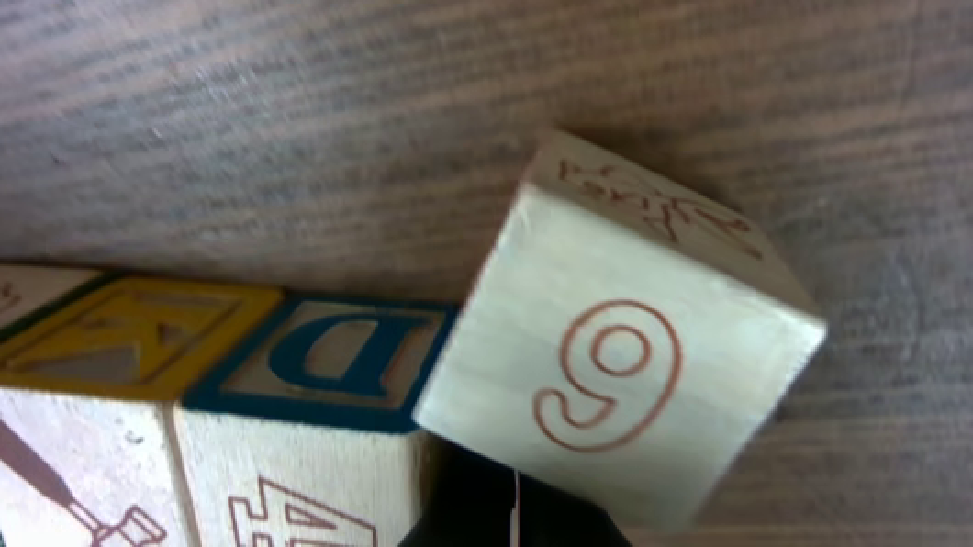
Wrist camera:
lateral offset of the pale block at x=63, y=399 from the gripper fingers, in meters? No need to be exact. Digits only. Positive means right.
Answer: -0.05
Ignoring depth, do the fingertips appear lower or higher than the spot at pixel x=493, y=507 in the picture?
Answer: higher
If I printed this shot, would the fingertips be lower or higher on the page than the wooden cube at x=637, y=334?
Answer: lower
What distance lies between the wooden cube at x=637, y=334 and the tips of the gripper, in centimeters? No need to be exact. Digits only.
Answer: 5
